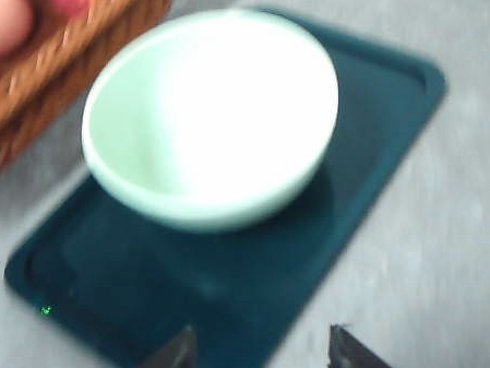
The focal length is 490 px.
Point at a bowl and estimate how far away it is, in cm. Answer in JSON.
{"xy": [211, 114], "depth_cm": 31.1}
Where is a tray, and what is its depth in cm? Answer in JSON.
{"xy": [121, 280], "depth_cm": 27.9}
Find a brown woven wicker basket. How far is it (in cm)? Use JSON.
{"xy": [66, 54], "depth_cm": 29.8}
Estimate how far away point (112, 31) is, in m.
0.337
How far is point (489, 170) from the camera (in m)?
0.288
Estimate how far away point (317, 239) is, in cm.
27.6
